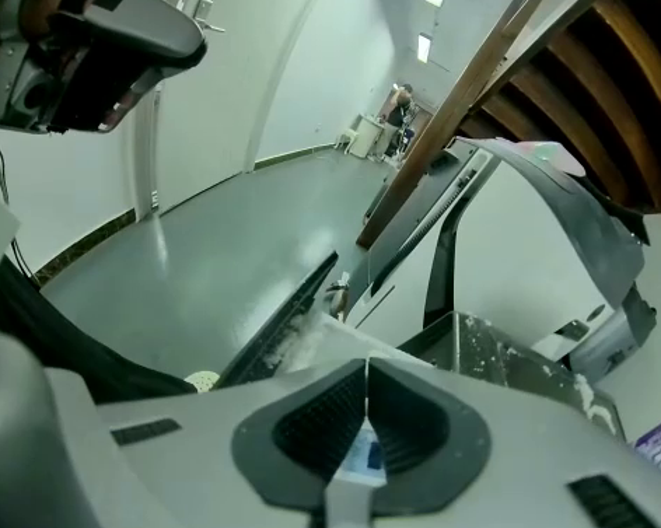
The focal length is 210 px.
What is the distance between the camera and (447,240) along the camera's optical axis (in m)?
0.440

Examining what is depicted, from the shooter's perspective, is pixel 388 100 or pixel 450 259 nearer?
pixel 450 259

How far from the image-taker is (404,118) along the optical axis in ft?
10.805

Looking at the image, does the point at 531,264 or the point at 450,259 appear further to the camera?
the point at 450,259

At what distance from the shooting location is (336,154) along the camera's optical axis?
332.4cm

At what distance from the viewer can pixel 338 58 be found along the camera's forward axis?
181.7 cm

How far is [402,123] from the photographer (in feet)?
10.940

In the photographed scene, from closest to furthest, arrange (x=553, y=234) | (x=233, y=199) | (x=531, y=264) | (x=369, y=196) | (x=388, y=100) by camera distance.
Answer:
(x=553, y=234), (x=531, y=264), (x=233, y=199), (x=369, y=196), (x=388, y=100)

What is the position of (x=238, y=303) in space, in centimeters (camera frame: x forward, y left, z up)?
(101.7, 45.1, -19.2)

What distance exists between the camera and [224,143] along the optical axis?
138.1 centimetres

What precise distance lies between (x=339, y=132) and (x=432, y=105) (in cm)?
200.6

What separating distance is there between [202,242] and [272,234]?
1.488ft

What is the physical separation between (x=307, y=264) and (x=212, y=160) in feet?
3.397

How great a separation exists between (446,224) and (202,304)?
1043 millimetres

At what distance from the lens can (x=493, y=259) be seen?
1.066 ft

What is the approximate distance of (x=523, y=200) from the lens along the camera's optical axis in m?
0.276

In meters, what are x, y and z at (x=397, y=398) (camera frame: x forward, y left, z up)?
(0.081, -0.027, -0.059)

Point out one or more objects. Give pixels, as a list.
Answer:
- white scoop handle (360, 453)
